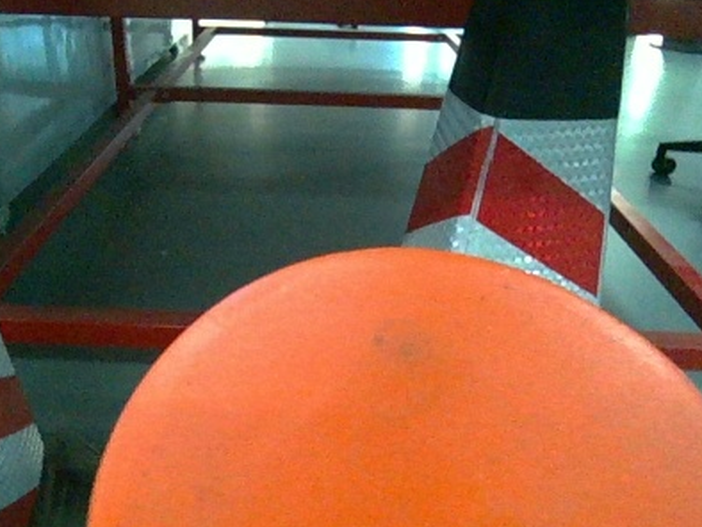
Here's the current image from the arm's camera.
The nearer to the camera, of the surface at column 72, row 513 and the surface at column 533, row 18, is the surface at column 533, row 18.
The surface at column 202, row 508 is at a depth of 67 millimetres.
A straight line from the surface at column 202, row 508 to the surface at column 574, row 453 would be 36 millimetres long.
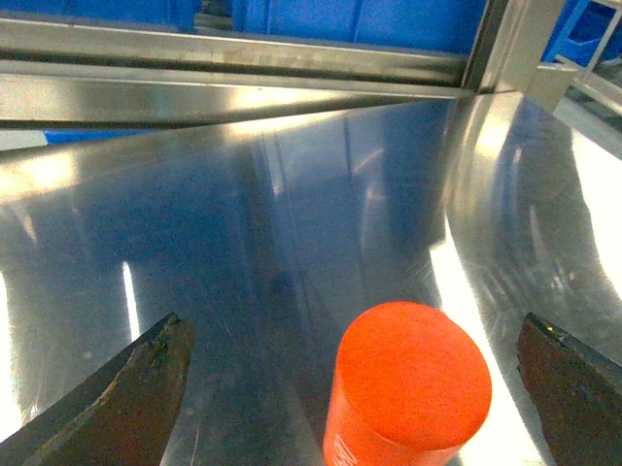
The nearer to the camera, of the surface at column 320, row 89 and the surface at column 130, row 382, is the surface at column 130, row 382.
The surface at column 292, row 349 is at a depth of 224 millimetres.
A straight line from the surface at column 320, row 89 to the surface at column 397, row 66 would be 107 millimetres long.
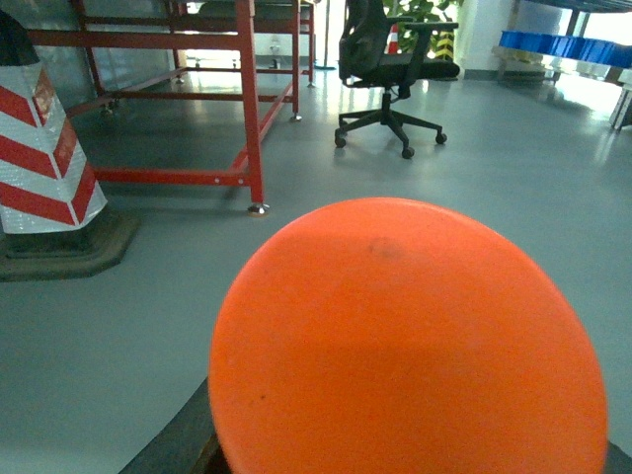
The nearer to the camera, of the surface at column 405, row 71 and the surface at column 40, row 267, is the surface at column 40, row 267.
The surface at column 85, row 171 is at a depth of 1157 millimetres.
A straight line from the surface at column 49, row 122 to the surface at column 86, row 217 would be 262 millimetres long.
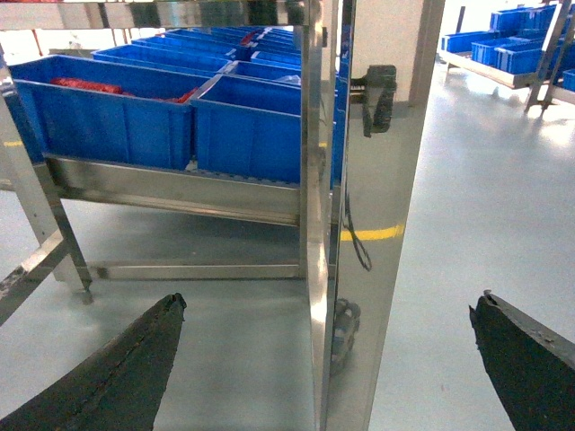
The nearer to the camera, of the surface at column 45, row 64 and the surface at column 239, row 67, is the surface at column 45, row 64.
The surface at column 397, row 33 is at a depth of 149 millimetres.
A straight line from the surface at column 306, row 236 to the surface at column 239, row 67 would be 940 millimetres long.
